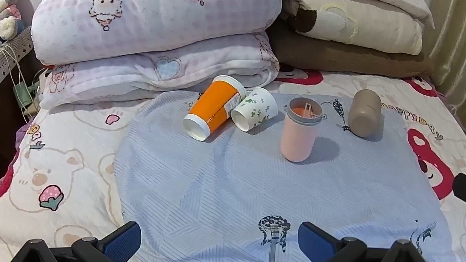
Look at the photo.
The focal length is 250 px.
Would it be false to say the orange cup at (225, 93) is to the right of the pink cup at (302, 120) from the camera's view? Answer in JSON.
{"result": "yes"}
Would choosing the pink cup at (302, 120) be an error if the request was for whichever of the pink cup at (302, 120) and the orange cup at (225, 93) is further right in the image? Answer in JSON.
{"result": "no"}
